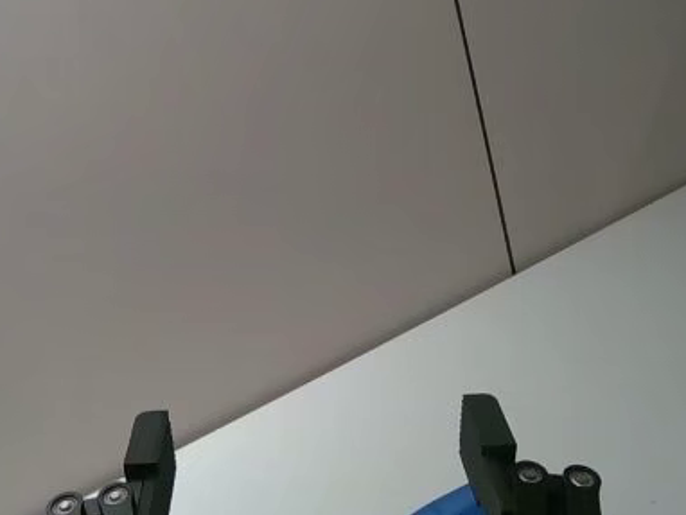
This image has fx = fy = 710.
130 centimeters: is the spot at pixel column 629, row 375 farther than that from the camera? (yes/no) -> No.
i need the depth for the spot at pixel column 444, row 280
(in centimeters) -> About 67.8 centimeters.
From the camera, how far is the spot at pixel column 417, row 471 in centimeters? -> About 49.3 centimeters.
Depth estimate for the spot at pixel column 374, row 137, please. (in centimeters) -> About 60.2 centimeters.
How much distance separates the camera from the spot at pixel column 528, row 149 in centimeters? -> About 68.6 centimeters.
